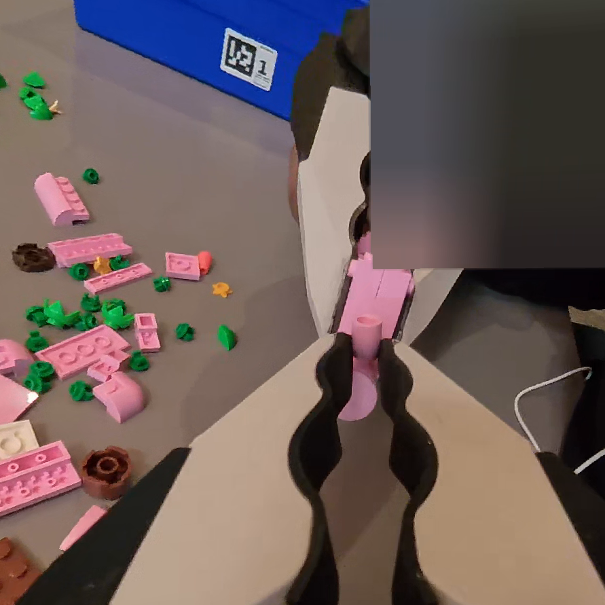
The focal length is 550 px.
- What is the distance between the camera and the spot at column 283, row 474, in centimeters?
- 8.7 cm
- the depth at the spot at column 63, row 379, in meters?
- 0.227 m
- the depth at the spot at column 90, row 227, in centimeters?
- 30.9 cm
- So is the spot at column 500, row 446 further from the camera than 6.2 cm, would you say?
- yes
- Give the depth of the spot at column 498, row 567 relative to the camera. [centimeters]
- 6.6 cm
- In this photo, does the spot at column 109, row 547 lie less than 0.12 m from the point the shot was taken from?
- yes
